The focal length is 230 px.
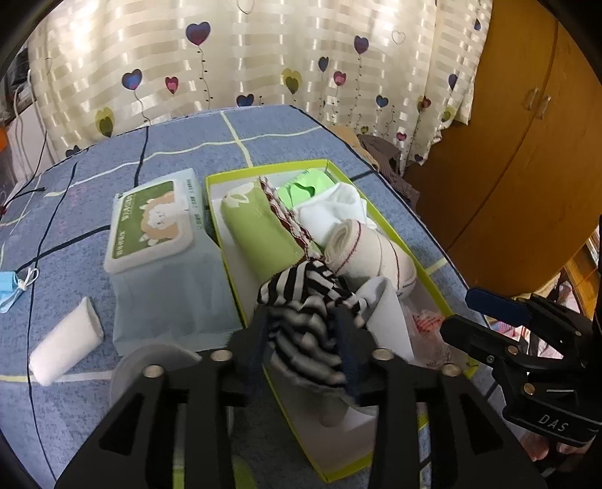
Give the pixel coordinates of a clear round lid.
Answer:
(151,361)

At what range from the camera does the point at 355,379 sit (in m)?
0.071

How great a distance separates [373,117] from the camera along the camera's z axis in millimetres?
714

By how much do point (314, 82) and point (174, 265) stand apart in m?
0.597

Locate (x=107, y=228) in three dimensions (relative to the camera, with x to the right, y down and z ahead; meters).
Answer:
(-0.222, -0.028, 0.199)

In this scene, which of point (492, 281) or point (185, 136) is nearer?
point (185, 136)

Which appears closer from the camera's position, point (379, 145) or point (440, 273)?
point (440, 273)

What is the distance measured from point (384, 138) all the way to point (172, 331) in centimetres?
91.7

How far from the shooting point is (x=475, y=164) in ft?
2.093

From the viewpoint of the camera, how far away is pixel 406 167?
89.2 cm

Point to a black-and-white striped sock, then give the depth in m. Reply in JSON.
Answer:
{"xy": [301, 290], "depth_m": 0.135}

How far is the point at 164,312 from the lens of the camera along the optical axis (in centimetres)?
11.6

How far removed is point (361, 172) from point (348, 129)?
32.9cm

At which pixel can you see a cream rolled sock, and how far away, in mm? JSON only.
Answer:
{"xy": [373, 256], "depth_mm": 160}

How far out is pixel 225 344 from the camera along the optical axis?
12.9cm

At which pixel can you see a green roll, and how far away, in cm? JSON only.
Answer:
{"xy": [260, 233], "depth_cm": 18.8}

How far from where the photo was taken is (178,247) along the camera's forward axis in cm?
12.1

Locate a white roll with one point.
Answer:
(64, 346)

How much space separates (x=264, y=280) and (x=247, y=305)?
2.6 cm

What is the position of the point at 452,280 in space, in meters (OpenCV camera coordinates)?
(0.172, 0.031, 0.217)

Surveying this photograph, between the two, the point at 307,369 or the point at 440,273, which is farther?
the point at 440,273

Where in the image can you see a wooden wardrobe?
[508, 169]

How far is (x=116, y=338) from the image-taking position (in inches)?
4.32
